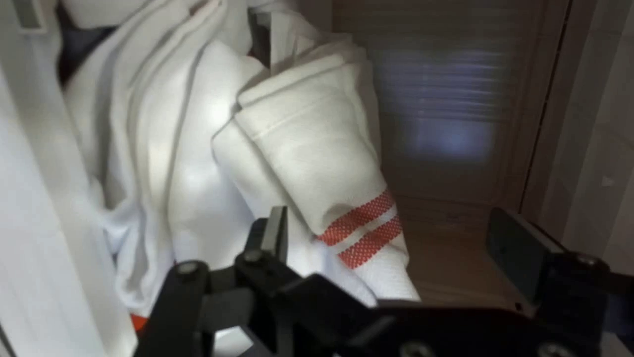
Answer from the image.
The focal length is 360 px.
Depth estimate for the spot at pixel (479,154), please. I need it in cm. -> That's 34.1 centimetres.
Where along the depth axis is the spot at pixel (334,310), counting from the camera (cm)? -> Close to 8.5 centimetres.
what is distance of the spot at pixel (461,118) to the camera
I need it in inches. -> About 13.1 inches from the camera.
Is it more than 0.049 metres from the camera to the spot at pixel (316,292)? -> Yes
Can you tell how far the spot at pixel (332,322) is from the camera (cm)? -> It's about 8.2 centimetres away.
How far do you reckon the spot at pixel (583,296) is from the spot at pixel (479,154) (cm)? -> They're about 26.7 centimetres apart.
